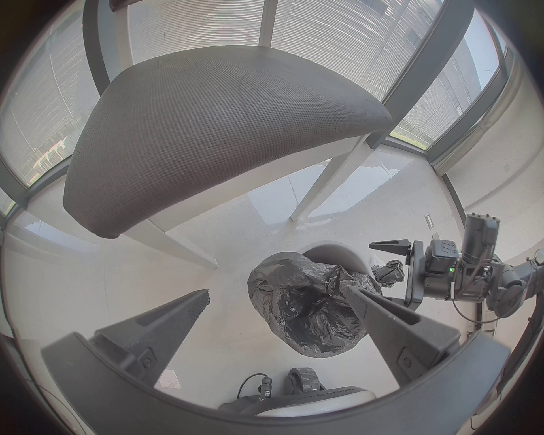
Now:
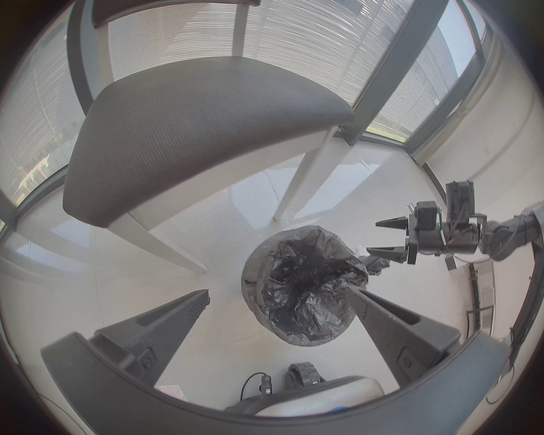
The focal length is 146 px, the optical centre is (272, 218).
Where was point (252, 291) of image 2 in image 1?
[267, 300]
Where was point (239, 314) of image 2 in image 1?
[247, 313]
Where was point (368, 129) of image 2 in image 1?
[391, 133]
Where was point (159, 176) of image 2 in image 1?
[184, 179]
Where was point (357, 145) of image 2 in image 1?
[378, 148]
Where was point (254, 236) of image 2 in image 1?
[268, 235]
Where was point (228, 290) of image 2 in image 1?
[238, 289]
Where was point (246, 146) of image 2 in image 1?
[293, 148]
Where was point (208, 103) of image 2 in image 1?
[249, 89]
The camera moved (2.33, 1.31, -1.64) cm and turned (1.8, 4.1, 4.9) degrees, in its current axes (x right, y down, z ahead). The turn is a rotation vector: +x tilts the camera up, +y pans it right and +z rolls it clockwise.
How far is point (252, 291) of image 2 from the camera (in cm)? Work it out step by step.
In image 1: (267, 300)
Lens distortion: too large to triangulate
Depth by eye ~ 24.4 cm
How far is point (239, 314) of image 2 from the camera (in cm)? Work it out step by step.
In image 1: (247, 313)
Lens distortion: too large to triangulate
Depth by eye ~ 39.9 cm
